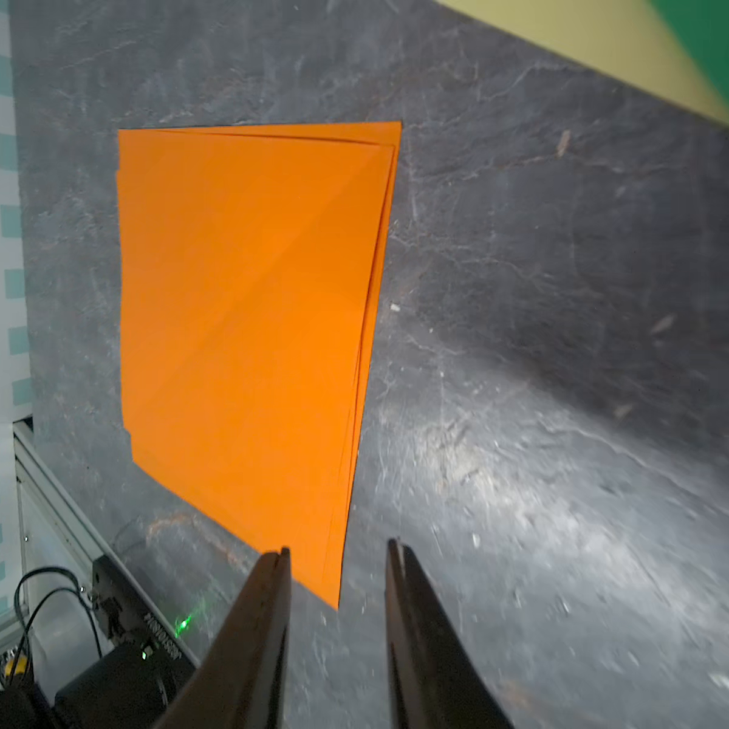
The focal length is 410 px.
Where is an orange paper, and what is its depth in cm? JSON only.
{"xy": [253, 208], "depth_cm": 19.2}
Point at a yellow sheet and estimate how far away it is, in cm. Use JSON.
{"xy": [609, 34], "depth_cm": 10.7}
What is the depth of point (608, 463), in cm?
12.3
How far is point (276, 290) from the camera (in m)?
0.191
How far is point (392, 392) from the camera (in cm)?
16.4
